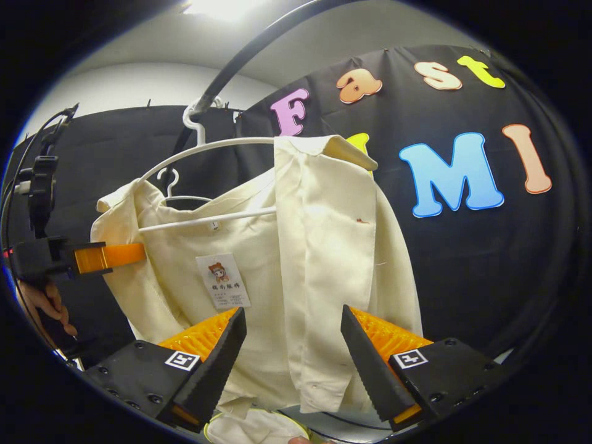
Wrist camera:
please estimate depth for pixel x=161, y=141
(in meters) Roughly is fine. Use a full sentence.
In this image, the depth of pixel x=161, y=141 is roughly 0.80 m.

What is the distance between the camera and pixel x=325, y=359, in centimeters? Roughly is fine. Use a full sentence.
Pixel x=325, y=359 lies at roughly 17 cm from the camera.

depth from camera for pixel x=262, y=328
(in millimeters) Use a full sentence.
The depth of pixel x=262, y=328 is 239 mm.

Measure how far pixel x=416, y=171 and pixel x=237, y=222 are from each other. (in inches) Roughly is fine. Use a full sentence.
The distance separating pixel x=416, y=171 and pixel x=237, y=222 is roughly 25 in.

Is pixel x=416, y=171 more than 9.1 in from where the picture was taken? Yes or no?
yes

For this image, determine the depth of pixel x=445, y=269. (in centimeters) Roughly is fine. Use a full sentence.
In this image, the depth of pixel x=445, y=269 is roughly 53 cm.

